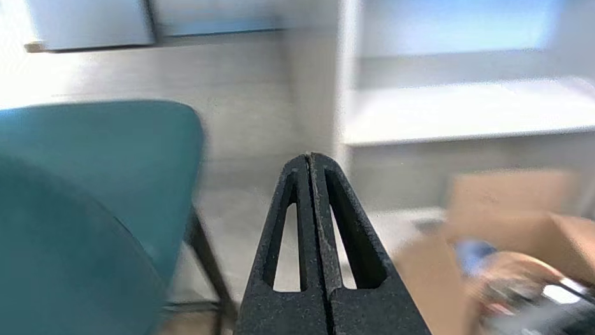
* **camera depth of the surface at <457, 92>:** 0.89 meters
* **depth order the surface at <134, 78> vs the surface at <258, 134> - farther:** the surface at <134, 78>
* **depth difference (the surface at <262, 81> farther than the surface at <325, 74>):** 1.11 meters
